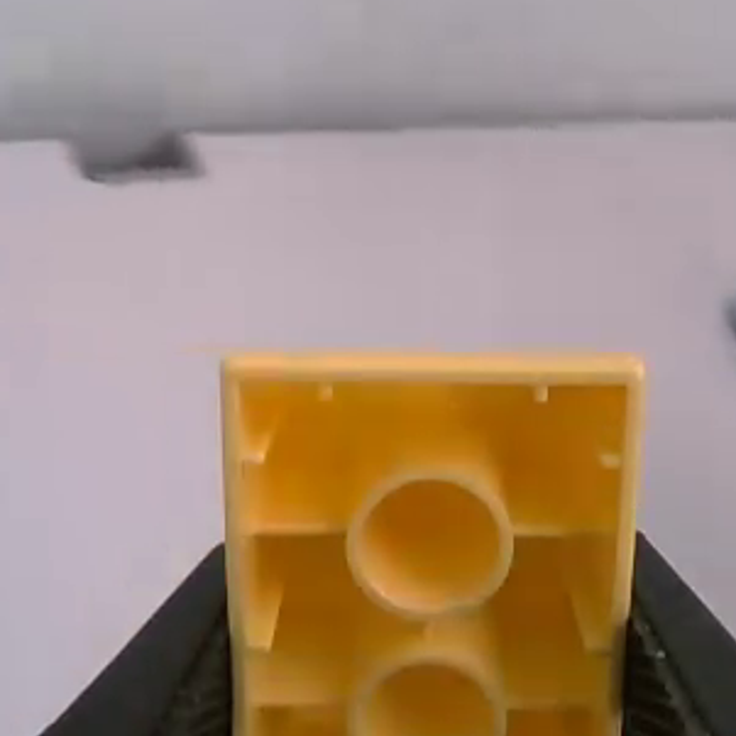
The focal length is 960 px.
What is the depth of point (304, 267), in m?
0.481
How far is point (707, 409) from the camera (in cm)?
56.3
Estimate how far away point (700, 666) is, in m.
0.066
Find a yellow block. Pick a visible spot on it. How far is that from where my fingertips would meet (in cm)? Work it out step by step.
Where the fingertips would meet: pixel (426, 590), depth ~ 9.5 cm
Yellow block: pixel (431, 592), depth ~ 7.6 cm
Forward = object depth - fingertip depth = 7.6 - 9.5 = -1.9 cm
Right of the fingertips ~ 0.0 cm
Down from the fingertips ~ -0.7 cm
Total distance = sqrt(forward**2 + right**2 + down**2) = sqrt((-1.9)**2 + 0.0**2 + (-0.7)**2) = 2.0 cm
